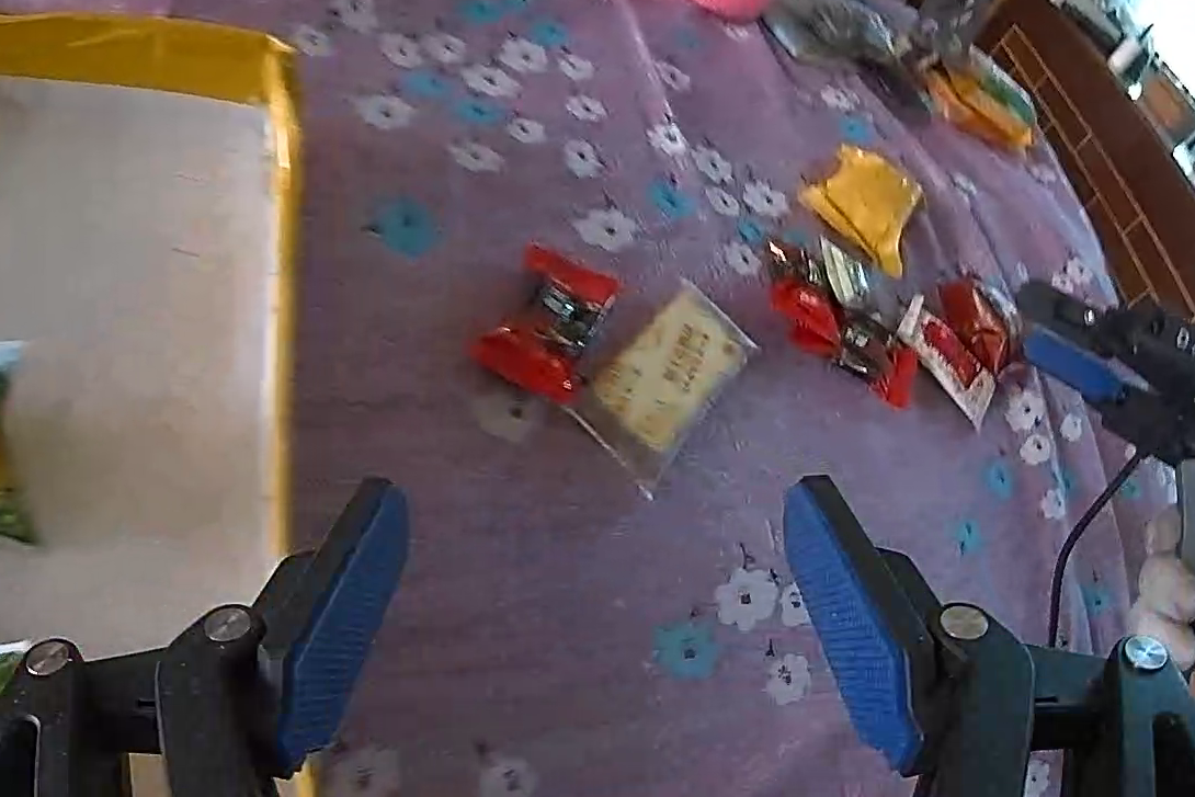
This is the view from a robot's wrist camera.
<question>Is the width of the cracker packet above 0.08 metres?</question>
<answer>No.</answer>
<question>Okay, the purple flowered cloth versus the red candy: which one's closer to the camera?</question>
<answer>The purple flowered cloth is nearer the lens.</answer>
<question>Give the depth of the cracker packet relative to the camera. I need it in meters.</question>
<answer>Estimated at 0.246 metres.</answer>
